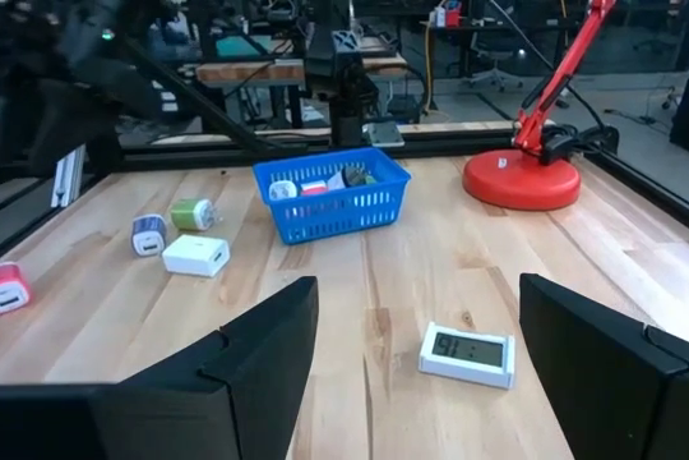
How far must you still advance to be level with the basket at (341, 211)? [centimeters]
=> 30.8 cm more.
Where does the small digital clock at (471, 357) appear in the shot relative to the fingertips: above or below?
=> In the shot, the small digital clock at (471, 357) is below the fingertips.
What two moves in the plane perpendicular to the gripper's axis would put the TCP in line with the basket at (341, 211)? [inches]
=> Move 2.3 in left and 3.1 in down.
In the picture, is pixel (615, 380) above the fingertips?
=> No.
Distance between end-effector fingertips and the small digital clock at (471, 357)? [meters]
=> My estimate: 0.189 m.
